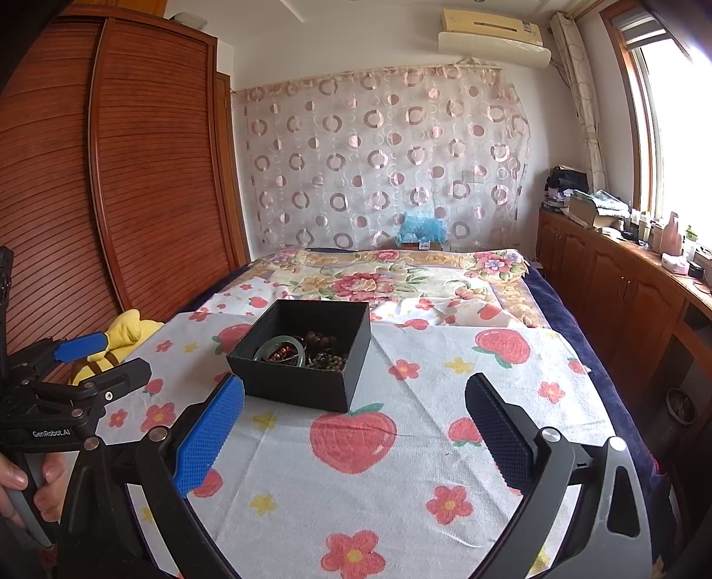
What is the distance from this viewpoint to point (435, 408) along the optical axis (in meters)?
0.249

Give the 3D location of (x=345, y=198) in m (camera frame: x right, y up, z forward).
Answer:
(-0.077, 0.796, 2.048)

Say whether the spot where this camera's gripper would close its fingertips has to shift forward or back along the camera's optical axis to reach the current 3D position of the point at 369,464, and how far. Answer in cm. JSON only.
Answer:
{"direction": "forward", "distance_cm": 7.3}

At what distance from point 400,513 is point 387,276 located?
1143 mm

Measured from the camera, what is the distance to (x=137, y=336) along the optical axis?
0.538 metres

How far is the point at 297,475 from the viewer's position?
19.5 centimetres

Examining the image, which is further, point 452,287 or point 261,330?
point 452,287

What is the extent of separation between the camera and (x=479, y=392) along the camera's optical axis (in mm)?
91

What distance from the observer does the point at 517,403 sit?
0.767 ft

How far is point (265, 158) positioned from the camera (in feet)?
6.527

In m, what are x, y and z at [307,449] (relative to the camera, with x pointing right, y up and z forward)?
(-0.043, -0.135, 0.219)

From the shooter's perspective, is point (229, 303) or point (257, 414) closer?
point (257, 414)

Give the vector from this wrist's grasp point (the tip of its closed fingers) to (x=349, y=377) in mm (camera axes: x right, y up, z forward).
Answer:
(-6, -37, 126)

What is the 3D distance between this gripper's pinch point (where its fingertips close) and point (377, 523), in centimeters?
13.1

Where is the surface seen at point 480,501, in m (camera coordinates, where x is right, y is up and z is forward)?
(0.098, -0.156, 0.154)

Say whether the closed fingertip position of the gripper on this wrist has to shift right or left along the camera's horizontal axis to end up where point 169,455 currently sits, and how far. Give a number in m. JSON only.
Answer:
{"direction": "left", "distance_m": 0.055}

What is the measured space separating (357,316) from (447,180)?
6.228 feet

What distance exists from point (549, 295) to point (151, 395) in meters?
1.277

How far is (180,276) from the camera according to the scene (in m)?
1.012

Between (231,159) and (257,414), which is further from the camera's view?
(231,159)

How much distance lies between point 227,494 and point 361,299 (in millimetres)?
924

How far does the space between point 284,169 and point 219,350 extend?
2.043 meters

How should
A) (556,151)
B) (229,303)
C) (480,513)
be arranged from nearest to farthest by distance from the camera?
(480,513)
(229,303)
(556,151)

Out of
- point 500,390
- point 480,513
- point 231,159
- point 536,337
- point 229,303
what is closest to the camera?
point 480,513

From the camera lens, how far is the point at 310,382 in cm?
24.4

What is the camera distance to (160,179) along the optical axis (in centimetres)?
82.8

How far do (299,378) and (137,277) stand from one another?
936 millimetres
